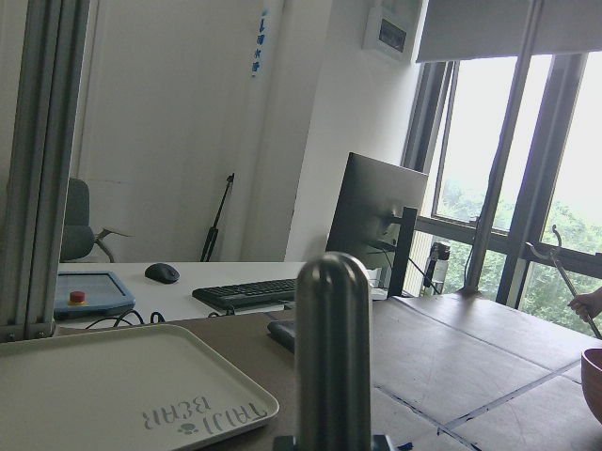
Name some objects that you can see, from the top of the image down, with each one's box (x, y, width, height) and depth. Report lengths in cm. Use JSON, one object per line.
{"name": "white wall box", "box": [363, 7, 44, 53], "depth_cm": 269.4}
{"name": "black computer monitor", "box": [326, 152, 101, 144], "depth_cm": 125.6}
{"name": "black computer mouse", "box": [145, 263, 35, 21], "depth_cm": 126.8}
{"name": "black keyboard", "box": [192, 279, 103, 31], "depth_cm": 124.0}
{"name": "beige plastic tray", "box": [0, 325, 278, 126], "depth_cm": 51.8}
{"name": "brown bowl", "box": [581, 349, 21, 74], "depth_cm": 67.5}

